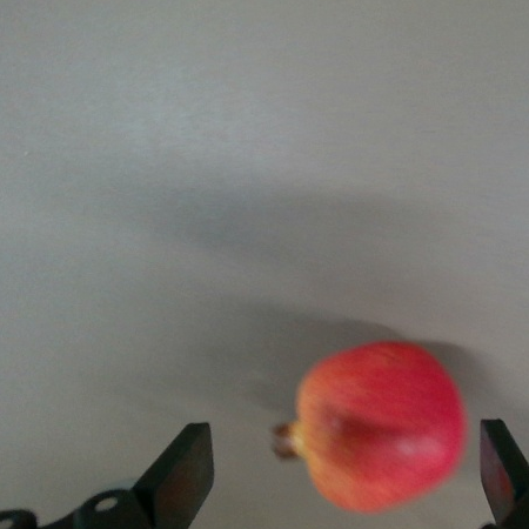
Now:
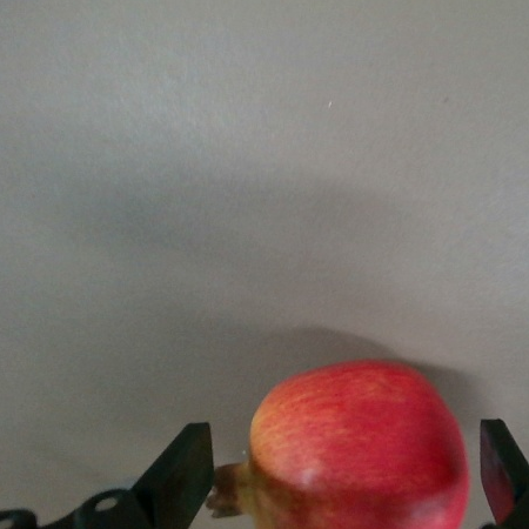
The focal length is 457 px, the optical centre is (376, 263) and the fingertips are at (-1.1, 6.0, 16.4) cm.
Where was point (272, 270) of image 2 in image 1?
[303, 268]
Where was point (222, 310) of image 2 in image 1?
[265, 302]
